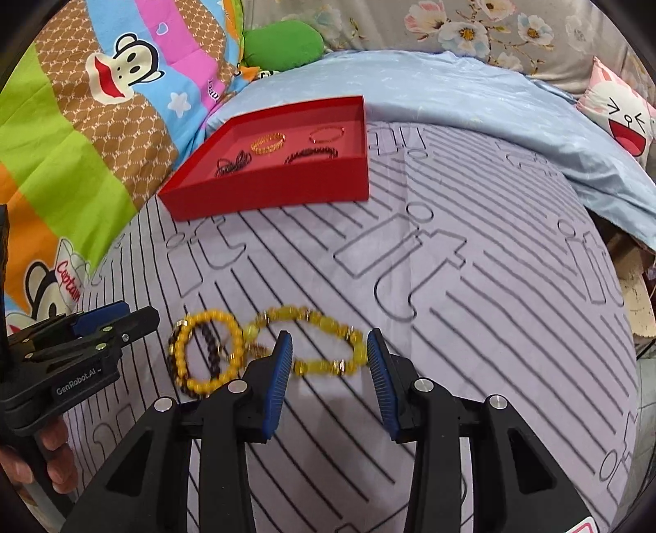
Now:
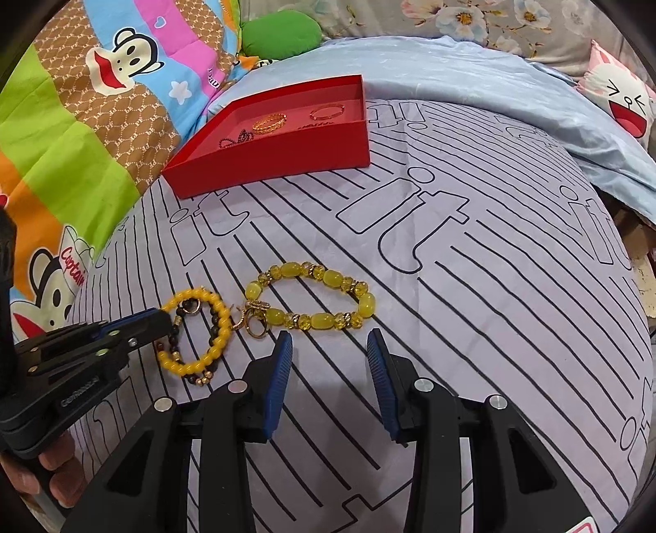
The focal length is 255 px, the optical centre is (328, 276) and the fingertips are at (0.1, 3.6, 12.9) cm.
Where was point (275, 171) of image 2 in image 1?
[273, 201]
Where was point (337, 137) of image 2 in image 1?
[336, 171]
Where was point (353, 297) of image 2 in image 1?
[349, 344]
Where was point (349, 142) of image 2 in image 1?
[349, 176]
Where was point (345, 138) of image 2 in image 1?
[344, 172]
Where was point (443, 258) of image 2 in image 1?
[437, 305]
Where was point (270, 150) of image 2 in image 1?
[268, 181]
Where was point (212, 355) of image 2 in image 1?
[210, 386]
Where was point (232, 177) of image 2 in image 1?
[229, 204]
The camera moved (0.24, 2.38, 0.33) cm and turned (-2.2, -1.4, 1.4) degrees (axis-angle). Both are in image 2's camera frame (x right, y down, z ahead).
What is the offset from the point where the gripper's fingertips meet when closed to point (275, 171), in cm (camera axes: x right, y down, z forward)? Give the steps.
In image 1: (273, 201)
Lens distortion: too large to triangulate
Depth ≈ 24.1 cm
Right of the camera ≈ -5.4 cm
Down from the camera ≈ -10.7 cm
From the fingertips = (right, down, depth) - fingertips = (-5.4, -10.7, 24.1) - (0.1, 3.6, 12.9) = (-5.5, -14.3, 11.2) cm
Would closing now pinch that exact spot? no
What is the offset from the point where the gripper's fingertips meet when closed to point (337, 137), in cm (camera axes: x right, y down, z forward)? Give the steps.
In image 1: (336, 171)
Lens distortion: too large to triangulate
Depth ≈ 20.4 cm
Right of the camera ≈ 0.7 cm
Down from the camera ≈ -12.4 cm
From the fingertips = (right, down, depth) - fingertips = (0.7, -12.4, 20.4) - (0.1, 3.6, 12.9) = (0.6, -16.0, 7.5) cm
Would closing now pinch that exact spot? no
